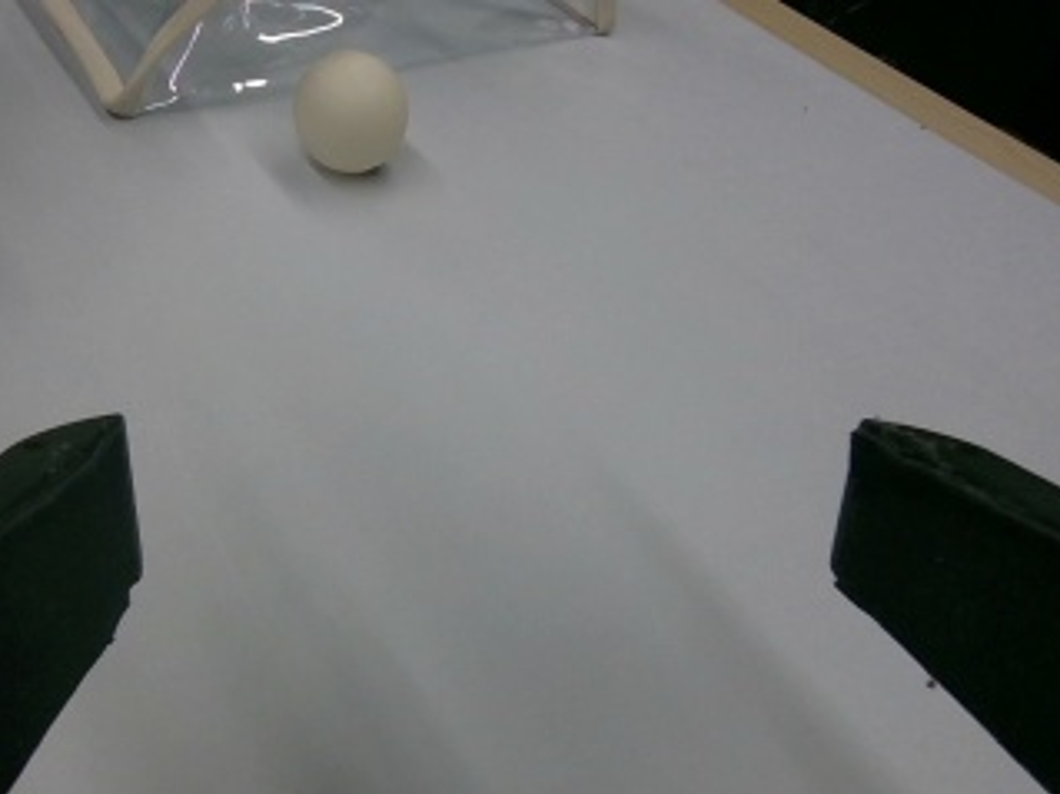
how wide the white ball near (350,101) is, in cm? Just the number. 3.7
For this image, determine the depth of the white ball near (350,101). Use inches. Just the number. 9.3
